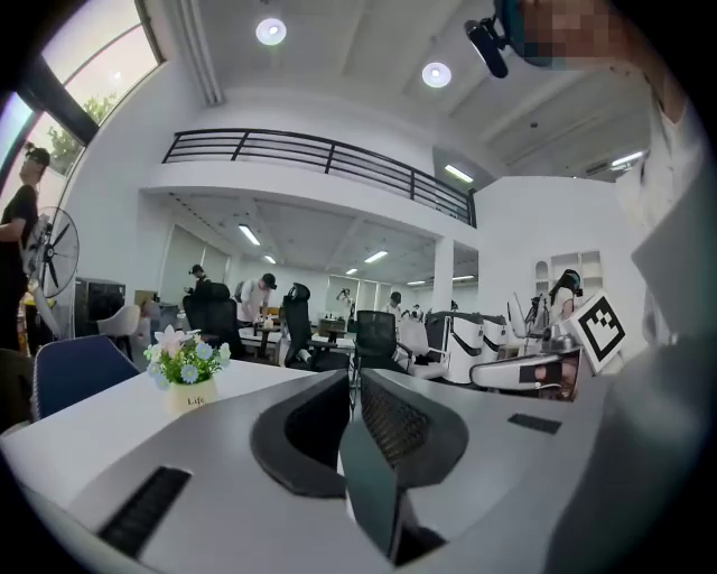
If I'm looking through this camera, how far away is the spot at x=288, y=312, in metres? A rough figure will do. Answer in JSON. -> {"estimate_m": 1.4}
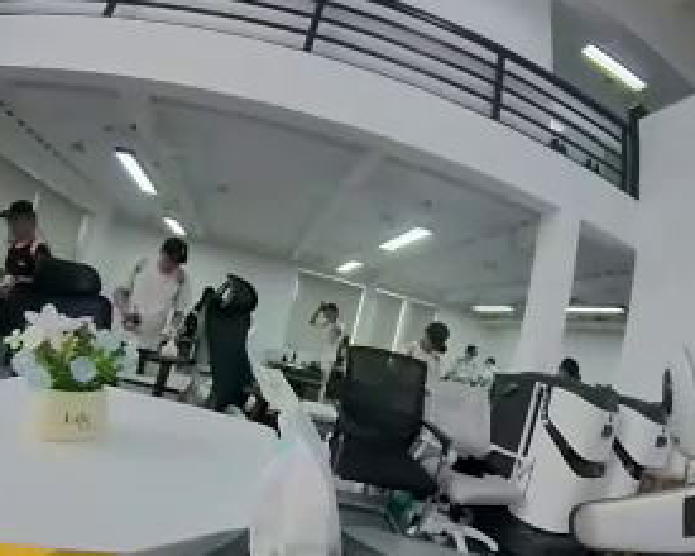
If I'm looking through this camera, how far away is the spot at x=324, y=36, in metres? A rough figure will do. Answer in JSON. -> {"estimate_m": 2.7}
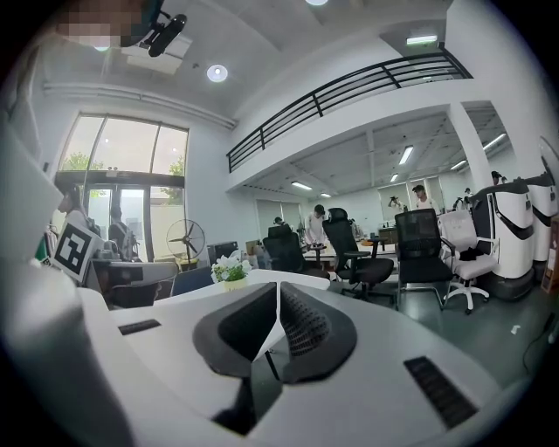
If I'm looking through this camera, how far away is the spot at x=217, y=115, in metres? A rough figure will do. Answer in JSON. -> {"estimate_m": 3.5}
